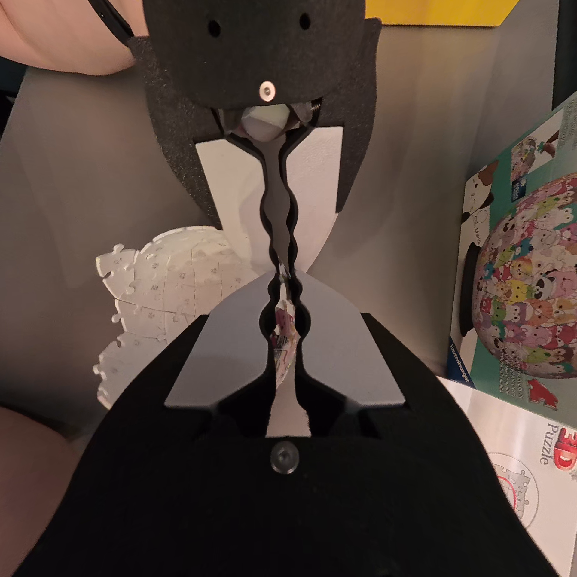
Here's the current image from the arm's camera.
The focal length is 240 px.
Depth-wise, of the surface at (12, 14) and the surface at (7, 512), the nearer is the surface at (7, 512).
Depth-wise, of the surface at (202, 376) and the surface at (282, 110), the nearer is the surface at (202, 376).
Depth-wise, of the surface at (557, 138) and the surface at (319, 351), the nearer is the surface at (319, 351).
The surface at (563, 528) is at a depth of 7.8 inches.
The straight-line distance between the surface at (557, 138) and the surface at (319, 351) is 8.2 inches.
